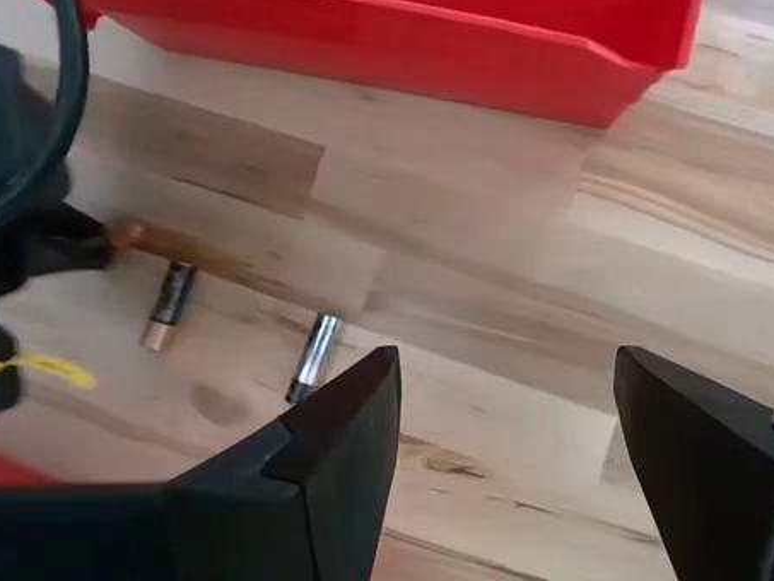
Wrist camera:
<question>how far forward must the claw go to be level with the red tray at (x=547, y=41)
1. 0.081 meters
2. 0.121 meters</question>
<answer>2</answer>
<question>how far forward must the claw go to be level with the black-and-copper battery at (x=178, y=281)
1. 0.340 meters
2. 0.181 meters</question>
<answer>2</answer>
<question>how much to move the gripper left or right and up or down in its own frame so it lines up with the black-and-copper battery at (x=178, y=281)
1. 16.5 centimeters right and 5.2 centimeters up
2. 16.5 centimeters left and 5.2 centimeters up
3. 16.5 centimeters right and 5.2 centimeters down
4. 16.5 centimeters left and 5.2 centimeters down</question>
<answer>4</answer>
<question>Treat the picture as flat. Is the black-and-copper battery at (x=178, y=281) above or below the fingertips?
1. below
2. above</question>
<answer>2</answer>
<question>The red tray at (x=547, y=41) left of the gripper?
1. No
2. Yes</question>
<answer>1</answer>
